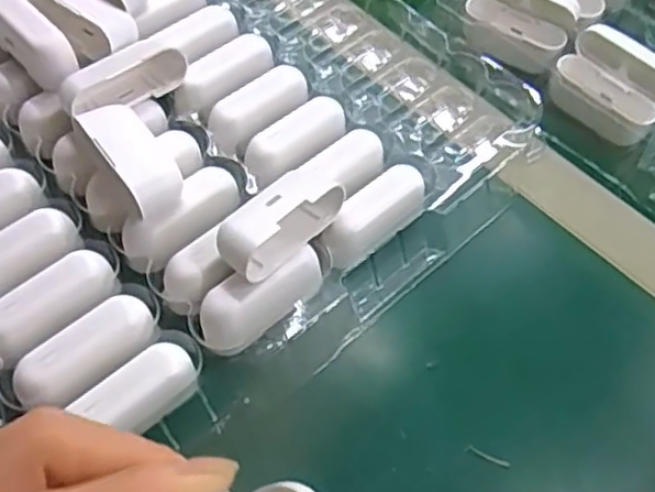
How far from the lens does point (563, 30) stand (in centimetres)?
44.2

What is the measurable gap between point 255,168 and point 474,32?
16.7 cm

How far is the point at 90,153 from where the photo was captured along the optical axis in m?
0.370

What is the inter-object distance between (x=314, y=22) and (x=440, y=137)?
0.382 feet

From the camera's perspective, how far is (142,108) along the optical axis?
384mm

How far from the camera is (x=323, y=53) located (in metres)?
0.451

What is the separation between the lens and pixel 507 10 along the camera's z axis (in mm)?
450

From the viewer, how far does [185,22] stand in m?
0.422

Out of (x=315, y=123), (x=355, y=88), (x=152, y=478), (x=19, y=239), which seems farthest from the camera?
(x=355, y=88)

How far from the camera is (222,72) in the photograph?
40.4cm

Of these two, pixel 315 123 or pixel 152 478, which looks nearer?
pixel 152 478

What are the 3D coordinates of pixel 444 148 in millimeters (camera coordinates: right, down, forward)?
(67, -56, 413)

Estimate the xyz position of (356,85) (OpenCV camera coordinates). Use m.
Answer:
(0.017, -0.096, 0.436)

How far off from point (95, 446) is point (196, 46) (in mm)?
285

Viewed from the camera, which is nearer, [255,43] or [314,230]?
[314,230]

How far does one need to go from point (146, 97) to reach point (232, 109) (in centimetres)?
4.4

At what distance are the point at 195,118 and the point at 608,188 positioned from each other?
0.772 ft

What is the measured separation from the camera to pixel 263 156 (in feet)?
1.236

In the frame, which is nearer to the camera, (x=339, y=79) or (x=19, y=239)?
(x=19, y=239)

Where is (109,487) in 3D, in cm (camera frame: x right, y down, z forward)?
(-5.0, 5.5, 17.1)

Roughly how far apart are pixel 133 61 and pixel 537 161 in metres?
0.228

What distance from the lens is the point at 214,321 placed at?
0.330 meters

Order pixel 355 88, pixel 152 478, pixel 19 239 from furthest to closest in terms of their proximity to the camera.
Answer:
pixel 355 88 > pixel 19 239 > pixel 152 478
